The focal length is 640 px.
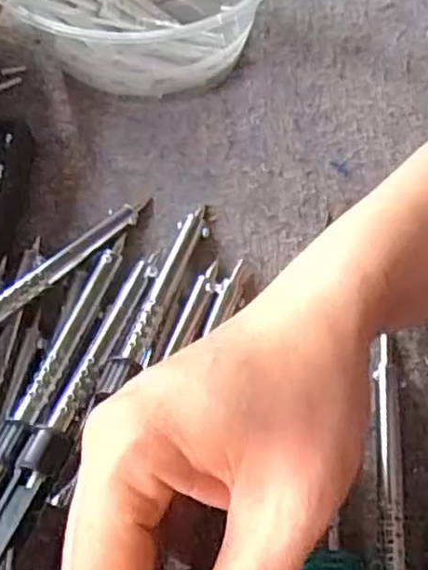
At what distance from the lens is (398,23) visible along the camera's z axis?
41.9cm

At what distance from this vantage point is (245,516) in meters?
0.183

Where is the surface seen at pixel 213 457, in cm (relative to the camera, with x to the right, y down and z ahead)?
(0.0, 4.8, 18.3)

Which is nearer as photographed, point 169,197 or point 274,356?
point 274,356

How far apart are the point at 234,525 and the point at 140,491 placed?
29 mm

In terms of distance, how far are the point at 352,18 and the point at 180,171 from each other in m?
0.172

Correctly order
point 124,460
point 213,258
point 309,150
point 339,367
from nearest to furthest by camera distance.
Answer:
point 124,460 < point 339,367 < point 213,258 < point 309,150

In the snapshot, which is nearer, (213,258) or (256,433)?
(256,433)

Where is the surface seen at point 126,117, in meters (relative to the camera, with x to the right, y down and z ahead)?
(-0.052, -0.100, 0.383)

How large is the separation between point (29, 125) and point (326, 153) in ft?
0.567

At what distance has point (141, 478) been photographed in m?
0.176

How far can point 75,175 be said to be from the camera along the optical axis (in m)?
0.364

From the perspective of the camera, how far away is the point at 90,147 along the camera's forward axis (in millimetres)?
373

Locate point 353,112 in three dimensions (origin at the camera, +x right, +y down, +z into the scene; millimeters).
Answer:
(85, -106, 383)

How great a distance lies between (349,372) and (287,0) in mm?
321

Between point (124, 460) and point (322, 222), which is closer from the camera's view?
point (124, 460)

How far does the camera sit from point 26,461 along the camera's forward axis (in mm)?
252

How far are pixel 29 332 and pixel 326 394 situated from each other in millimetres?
168

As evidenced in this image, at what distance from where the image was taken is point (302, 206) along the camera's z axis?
1.149 ft

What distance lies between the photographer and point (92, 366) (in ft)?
0.921

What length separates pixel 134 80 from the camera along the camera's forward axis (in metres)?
0.364

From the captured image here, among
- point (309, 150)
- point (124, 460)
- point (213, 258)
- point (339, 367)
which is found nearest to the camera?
point (124, 460)

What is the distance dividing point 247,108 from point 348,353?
225 millimetres
